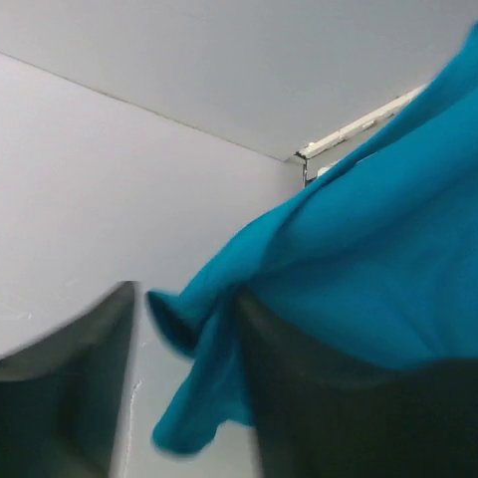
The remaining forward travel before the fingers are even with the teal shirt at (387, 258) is 0.6 in.
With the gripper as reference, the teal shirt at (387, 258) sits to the right.
